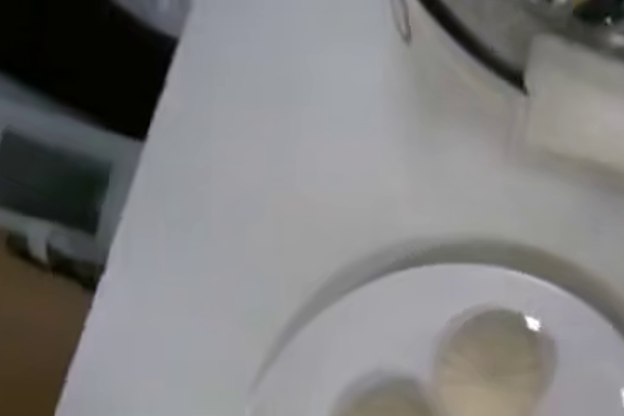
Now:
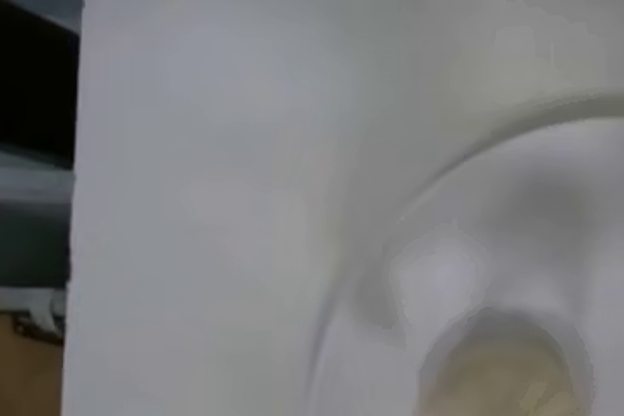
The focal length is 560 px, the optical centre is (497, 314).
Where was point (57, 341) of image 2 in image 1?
[41, 267]
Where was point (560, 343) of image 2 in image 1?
[434, 404]
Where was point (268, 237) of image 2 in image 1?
[252, 279]
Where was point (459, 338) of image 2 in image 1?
[365, 384]
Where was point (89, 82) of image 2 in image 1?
[153, 137]
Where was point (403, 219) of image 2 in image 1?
[346, 297]
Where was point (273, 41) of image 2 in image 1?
[292, 144]
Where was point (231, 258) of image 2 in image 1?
[221, 287]
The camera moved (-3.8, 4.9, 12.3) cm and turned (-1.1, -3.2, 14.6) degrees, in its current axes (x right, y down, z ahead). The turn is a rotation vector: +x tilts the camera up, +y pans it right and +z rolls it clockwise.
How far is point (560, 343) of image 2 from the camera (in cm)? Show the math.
In image 1: (434, 404)
Lens distortion: small
Corrected for the turn = (434, 404) rotated by (1.1, 3.2, -14.6) degrees = (488, 402)
Shift in x = 488 - 560 = -72 px
Pixels from centre = 488 - 497 = -9 px
Depth = (focal length * move right - pixels from centre * move ahead) / shift = (560 * (-3.8) - (-9) * 12.3) / (-72) = (-2128 - (-110.7)) / (-72) = -2017.3 / (-72) = 28.0 cm
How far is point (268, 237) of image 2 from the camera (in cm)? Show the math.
In image 1: (252, 279)
Lens distortion: small
Corrected for the turn = (252, 279) rotated by (1.1, 3.2, -14.6) degrees = (286, 327)
Shift in y = 327 - 237 = 90 px
Pixels from centre = 327 - 314 = 13 px
Depth = (focal length * move down - pixels from centre * move ahead) / shift = (560 * 4.9 - 13 * 12.3) / 90 = (2744 - 159.9) / 90 = 2584.1 / 90 = 28.7 cm
